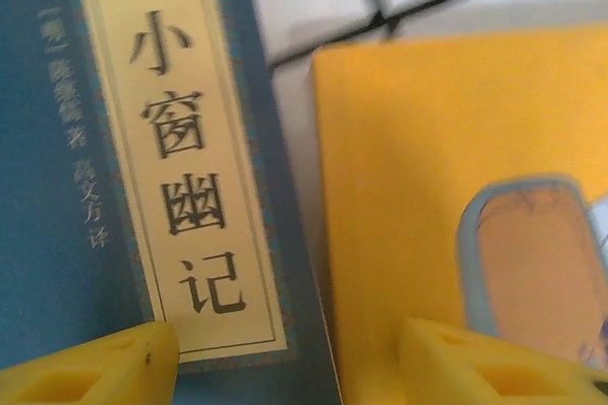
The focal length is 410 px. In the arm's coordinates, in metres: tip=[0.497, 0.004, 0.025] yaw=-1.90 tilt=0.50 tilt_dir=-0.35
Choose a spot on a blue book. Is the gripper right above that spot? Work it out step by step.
Blue book: pixel (51, 198)
Spot straight below the gripper: (286, 342)
Error right in the picture ≈ -0.056 m
Error up in the picture ≈ 0.034 m
Picture right, in the arm's axes = (cos(yaw), sin(yaw)) = (cos(-1.90), sin(-1.90)) = (-0.323, -0.946)
Picture up, in the arm's axes = (-sin(yaw), cos(yaw)) = (0.946, -0.323)
Move = error right * picture right + error up * picture up = -0.056 * (-0.323, -0.946) + 0.034 * (0.946, -0.323) = (0.050, 0.042) m
Target = tip + move = (0.497, 0.004) + (0.050, 0.042) = (0.547, 0.046) m
Distance to move = sqrt(0.050^2 + 0.042^2) = 0.065 m
Lined up (within 0.02 m)? 0.065 >= 0.02, so no
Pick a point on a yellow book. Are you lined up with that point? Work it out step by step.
Yellow book: pixel (433, 178)
Spot straight below the gripper: (286, 342)
Error right in the picture ≈ 0.037 m
Error up in the picture ≈ 0.037 m
Picture right, in the arm's axes = (cos(yaw), sin(yaw)) = (cos(-1.90), sin(-1.90)) = (-0.323, -0.946)
Picture up, in the arm's axes = (-sin(yaw), cos(yaw)) = (0.946, -0.323)
Move = error right * picture right + error up * picture up = 0.037 * (-0.323, -0.946) + 0.037 * (0.946, -0.323) = (0.023, -0.047) m
Target = tip + move = (0.497, 0.004) + (0.023, -0.047) = (0.520, -0.043) m
Distance to move = sqrt(0.023^2 + (-0.047)^2) = 0.052 m
Lined up (within 0.02 m)? 0.052 >= 0.02, so no
